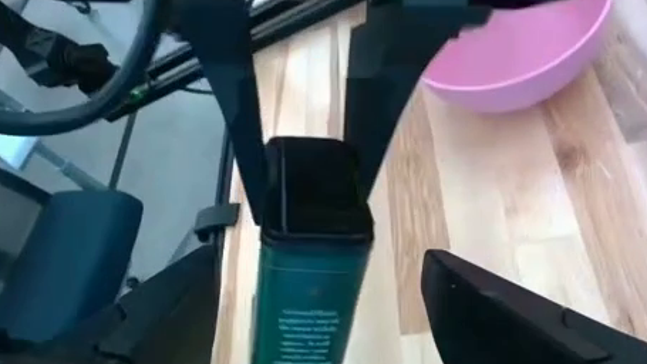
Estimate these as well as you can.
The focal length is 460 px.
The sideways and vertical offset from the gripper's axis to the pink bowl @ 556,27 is twenty-one centimetres right and five centimetres up.
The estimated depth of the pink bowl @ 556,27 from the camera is thirty-seven centimetres.
